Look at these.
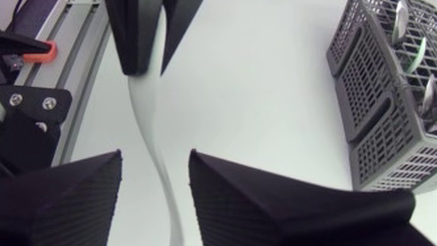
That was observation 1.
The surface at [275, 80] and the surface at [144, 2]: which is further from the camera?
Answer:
Probably the surface at [275, 80].
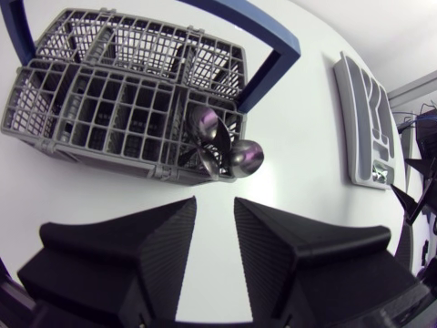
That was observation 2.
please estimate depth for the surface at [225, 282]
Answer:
Approximately 27.0 centimeters.
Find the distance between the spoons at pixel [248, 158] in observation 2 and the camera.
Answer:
Approximately 15.3 centimeters.
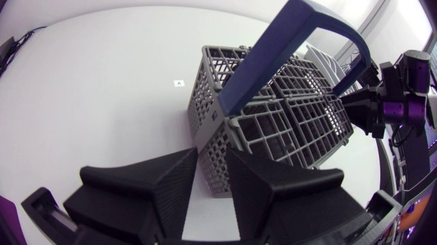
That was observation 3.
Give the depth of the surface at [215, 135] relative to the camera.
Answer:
I'd say 13.2 centimeters.
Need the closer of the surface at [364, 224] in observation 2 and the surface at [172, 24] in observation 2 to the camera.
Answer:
It looks like the surface at [172, 24] in observation 2 is nearer.
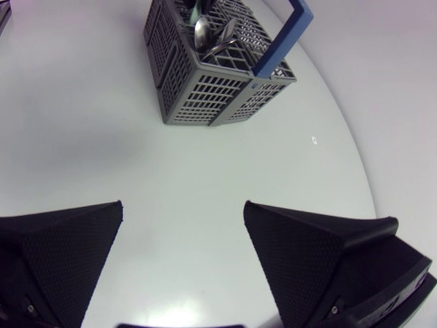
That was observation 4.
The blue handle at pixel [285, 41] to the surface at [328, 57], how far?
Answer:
I'd say 58.5 centimeters.
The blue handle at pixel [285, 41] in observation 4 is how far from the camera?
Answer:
Close to 15.8 centimeters.
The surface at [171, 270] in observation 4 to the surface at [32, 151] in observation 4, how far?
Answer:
The distance is about 21.5 centimeters.
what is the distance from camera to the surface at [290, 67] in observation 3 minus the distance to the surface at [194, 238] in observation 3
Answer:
by 3.8 centimeters
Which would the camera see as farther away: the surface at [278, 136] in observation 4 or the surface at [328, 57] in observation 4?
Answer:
It would be the surface at [328, 57] in observation 4.
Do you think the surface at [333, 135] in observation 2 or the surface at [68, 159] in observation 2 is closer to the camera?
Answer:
The surface at [68, 159] in observation 2, by the look of it.
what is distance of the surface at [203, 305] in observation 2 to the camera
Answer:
About 25.1 centimeters.
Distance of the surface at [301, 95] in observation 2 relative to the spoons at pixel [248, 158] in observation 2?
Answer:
Somewhere around 31.9 centimeters.
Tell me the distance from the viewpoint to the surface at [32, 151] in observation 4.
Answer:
Around 16.7 centimeters.
